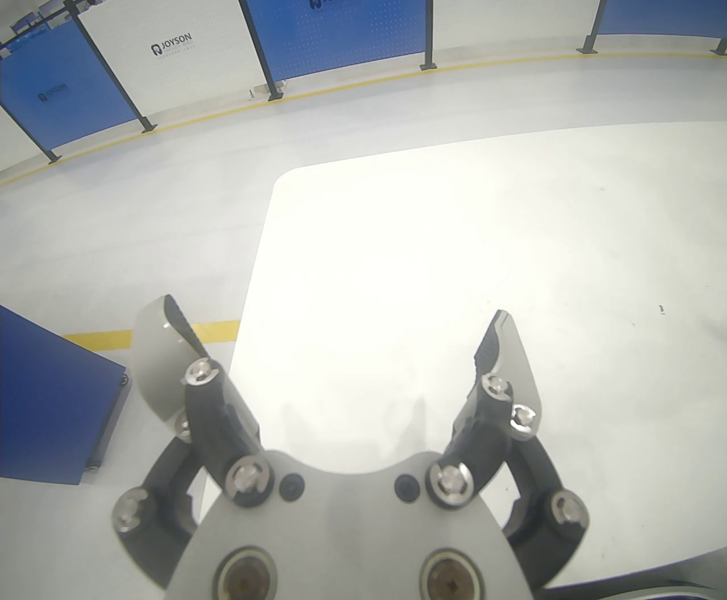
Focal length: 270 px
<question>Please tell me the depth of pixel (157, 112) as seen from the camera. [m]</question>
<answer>2.87</answer>
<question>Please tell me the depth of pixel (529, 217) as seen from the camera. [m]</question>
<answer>0.37</answer>
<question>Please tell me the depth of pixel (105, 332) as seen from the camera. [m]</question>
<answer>1.31</answer>
